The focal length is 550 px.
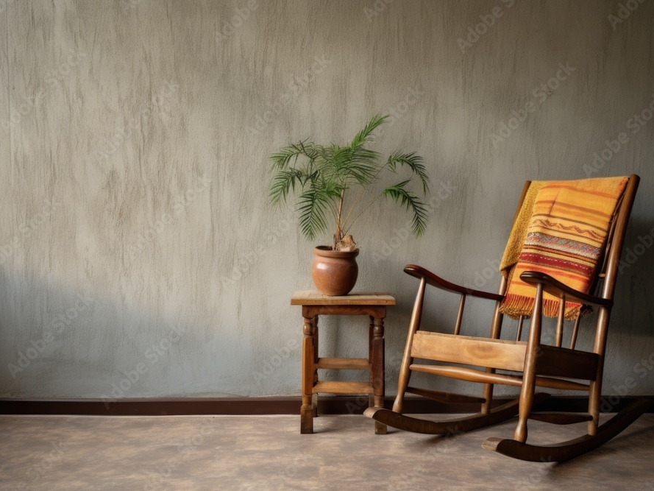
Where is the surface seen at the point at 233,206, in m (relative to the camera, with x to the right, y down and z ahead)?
(-0.44, -0.18, 2.61)

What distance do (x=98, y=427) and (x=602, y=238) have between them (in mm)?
2266

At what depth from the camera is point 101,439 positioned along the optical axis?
2.26 metres

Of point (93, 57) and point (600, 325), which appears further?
point (93, 57)

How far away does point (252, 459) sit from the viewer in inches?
80.4

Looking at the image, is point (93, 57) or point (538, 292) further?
point (93, 57)

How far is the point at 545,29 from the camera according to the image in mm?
2621

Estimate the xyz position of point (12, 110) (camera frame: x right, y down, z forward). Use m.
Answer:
(-1.45, -0.63, 2.55)

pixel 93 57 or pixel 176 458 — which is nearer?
pixel 176 458

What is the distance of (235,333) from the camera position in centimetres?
263

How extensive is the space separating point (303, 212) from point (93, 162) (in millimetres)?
1007

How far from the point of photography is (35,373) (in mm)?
2590

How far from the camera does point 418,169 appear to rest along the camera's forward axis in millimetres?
2576

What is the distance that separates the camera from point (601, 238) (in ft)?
7.13

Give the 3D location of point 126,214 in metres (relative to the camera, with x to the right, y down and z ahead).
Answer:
(-0.95, -0.15, 2.59)

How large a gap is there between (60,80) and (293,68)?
1077 millimetres

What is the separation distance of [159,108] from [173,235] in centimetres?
60

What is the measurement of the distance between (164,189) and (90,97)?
0.54 m

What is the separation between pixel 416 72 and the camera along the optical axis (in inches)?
103

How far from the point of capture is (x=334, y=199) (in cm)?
259

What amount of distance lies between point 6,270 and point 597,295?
2.82 meters
